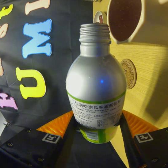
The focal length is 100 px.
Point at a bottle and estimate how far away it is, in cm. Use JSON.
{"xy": [96, 80], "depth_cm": 7.8}
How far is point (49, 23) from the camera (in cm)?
64.9
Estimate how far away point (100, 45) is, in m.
0.081
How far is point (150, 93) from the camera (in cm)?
20.9
